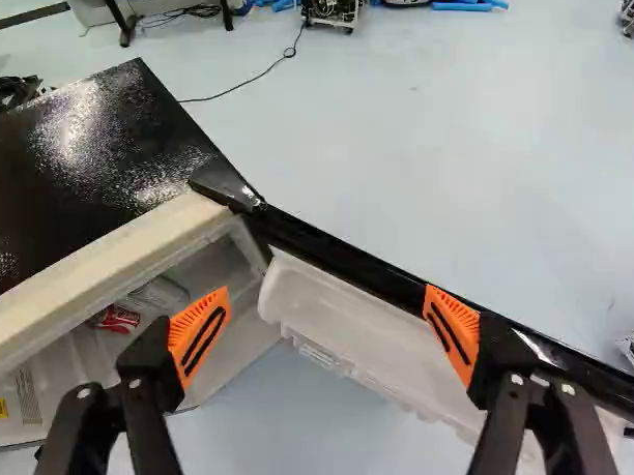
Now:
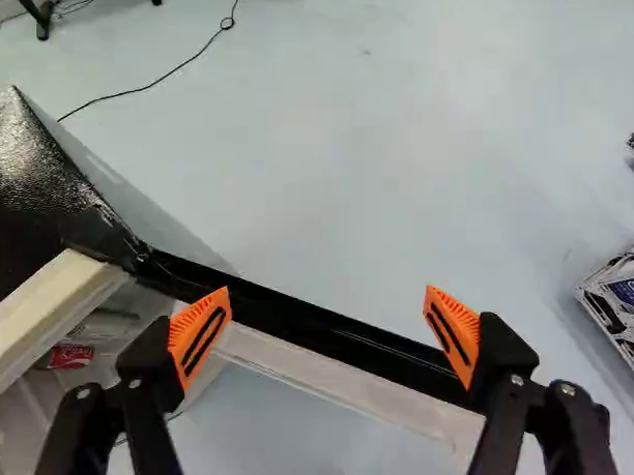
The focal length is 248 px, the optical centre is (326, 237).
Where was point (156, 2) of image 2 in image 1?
[229, 28]
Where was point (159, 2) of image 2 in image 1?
[231, 28]
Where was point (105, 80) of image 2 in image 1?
[175, 87]
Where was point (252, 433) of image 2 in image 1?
[265, 440]
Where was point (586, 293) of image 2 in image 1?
[633, 345]
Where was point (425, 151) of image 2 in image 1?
[466, 183]
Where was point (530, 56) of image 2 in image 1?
[576, 107]
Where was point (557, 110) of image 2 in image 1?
[602, 160]
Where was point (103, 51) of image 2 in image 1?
[177, 63]
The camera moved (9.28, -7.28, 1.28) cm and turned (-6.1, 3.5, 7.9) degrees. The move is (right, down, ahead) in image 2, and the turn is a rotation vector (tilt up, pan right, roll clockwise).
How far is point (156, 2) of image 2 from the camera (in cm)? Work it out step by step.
In image 1: (229, 28)
Lens distortion: too large to triangulate
Depth by eye ≈ 194.3 cm
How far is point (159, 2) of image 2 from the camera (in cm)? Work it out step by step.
In image 1: (231, 28)
Lens distortion: too large to triangulate
Depth by eye ≈ 195.0 cm
